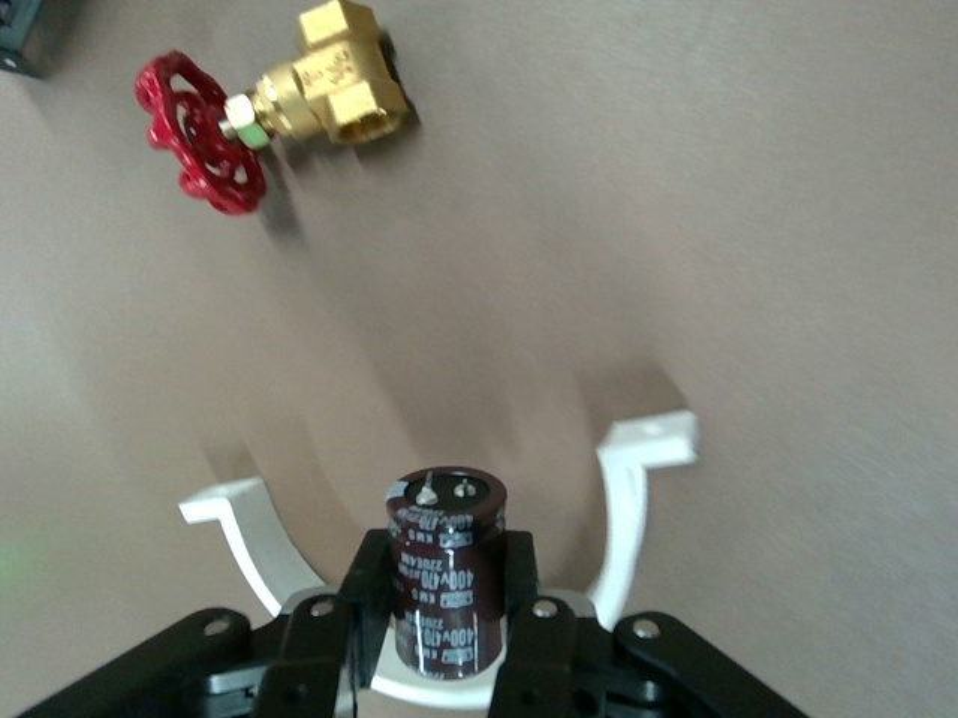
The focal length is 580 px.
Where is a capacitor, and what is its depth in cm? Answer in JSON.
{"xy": [445, 561], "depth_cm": 13.4}
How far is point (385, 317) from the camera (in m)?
0.210
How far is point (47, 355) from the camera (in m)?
0.278
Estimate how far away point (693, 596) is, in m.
0.194
